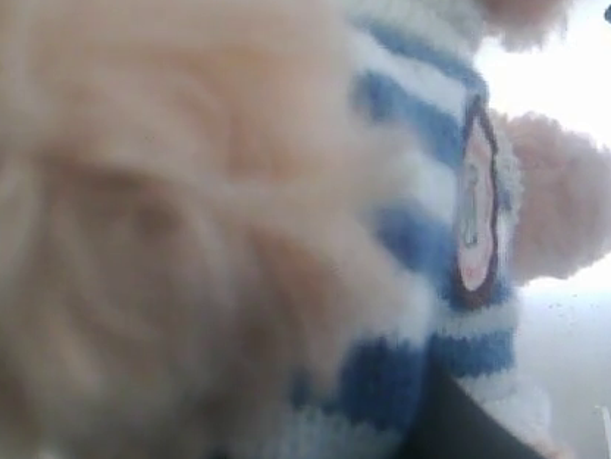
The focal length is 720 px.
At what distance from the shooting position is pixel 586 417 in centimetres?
61.7

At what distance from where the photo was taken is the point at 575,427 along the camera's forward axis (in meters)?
0.59

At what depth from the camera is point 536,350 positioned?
1.833ft

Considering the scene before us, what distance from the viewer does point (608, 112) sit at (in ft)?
2.77
